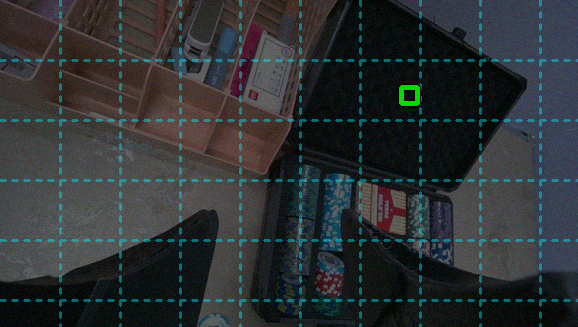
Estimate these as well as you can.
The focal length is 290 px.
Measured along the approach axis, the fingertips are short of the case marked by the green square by 278 millimetres.
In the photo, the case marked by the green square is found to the right of the gripper.
